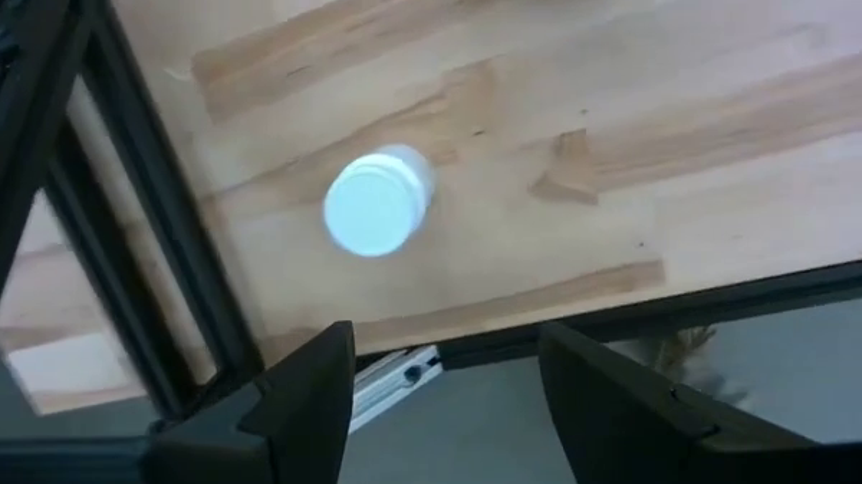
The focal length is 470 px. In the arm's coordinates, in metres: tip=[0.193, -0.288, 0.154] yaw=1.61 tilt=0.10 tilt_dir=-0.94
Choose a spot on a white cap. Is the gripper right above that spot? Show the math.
White cap: at (378, 197)
Going straight down, the gripper lands at: (450, 190)
Offset right in the picture ~ -0.026 m
Offset up in the picture ~ 0.014 m
Picture right, in the arm's axes = (cos(yaw), sin(yaw)) = (cos(1.61), sin(1.61)) = (-0.039, 0.999)
Picture up, in the arm's axes = (-sin(yaw), cos(yaw)) = (-0.999, -0.039)
Move = offset right * picture right + offset up * picture up = -0.026 * (-0.039, 0.999) + 0.014 * (-0.999, -0.039) = (-0.013, -0.027) m
New position = tip + move = (0.193, -0.288) + (-0.013, -0.027) = (0.180, -0.315) m
Length of the move = sqrt((-0.013)**2 + (-0.027)**2) = 0.030 m
Lined up (within 0.02 m)? 0.030 >= 0.02, so no
